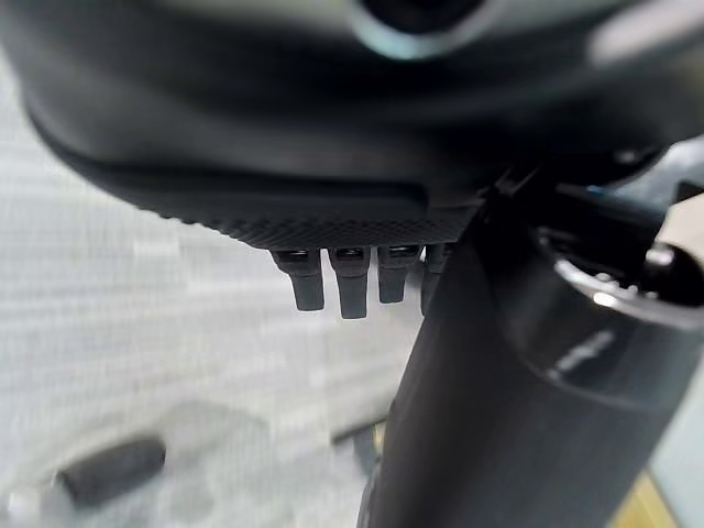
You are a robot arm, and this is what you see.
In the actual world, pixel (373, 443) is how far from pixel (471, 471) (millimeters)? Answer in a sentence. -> The distance of pixel (373, 443) from pixel (471, 471) is about 702 mm.
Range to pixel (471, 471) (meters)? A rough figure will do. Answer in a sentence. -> From the viewpoint of this photo, pixel (471, 471) is 0.06 m away.
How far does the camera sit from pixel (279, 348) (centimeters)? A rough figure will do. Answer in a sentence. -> The estimated depth of pixel (279, 348) from the camera is 64 cm.
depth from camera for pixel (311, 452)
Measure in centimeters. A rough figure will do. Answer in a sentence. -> Pixel (311, 452) has a depth from the camera of 62 cm.
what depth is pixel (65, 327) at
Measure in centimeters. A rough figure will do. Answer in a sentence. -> From where the picture was taken, pixel (65, 327) is about 48 cm away.
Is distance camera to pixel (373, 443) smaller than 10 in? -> nope
